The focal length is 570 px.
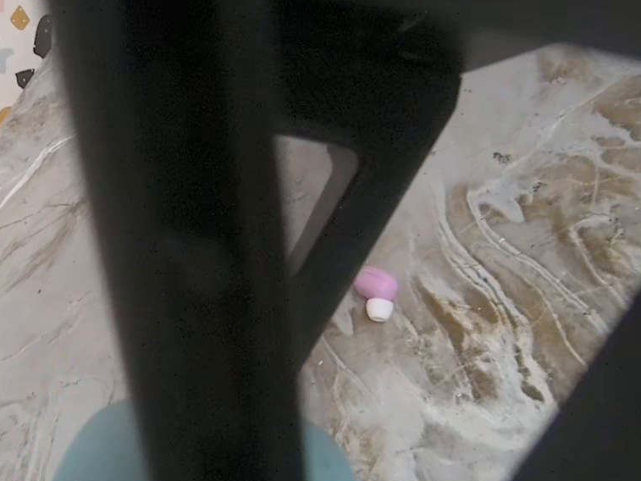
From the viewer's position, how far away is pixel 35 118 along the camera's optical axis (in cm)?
53.5

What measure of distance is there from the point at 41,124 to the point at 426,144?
20.43 inches

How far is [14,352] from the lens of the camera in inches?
14.58

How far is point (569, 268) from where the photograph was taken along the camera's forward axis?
11.18 inches

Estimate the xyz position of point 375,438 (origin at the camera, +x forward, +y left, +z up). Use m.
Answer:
(0.265, -0.022, -0.084)

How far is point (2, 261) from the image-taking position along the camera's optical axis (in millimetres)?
432

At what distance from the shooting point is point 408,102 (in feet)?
0.350

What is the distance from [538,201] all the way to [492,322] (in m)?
0.063

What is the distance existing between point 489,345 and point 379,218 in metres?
0.182

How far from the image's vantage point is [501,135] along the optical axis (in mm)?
336

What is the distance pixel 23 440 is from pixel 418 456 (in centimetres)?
24.1

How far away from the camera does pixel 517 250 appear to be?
11.64 inches

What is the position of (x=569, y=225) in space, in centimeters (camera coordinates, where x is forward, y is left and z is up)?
(29.6, -10.7, 0.5)

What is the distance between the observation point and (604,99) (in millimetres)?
327

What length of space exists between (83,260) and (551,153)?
29.9 cm

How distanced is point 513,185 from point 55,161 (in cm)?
37.2

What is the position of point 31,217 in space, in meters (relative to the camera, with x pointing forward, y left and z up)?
(0.450, 0.249, 0.019)

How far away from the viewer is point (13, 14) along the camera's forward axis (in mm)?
584
